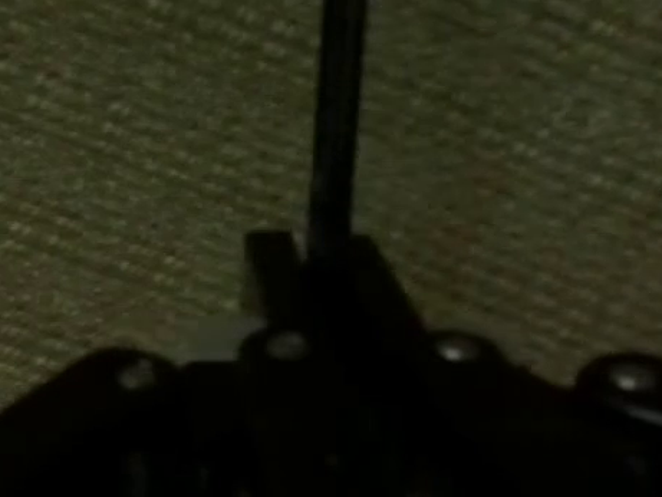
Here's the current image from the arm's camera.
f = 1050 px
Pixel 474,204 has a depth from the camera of 20.3 centimetres.
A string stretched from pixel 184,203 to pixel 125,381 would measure 8.1 centimetres.
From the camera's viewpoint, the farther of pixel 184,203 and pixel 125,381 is pixel 184,203.
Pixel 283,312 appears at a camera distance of 14.1 centimetres.
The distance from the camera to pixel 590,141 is 20.1 centimetres.
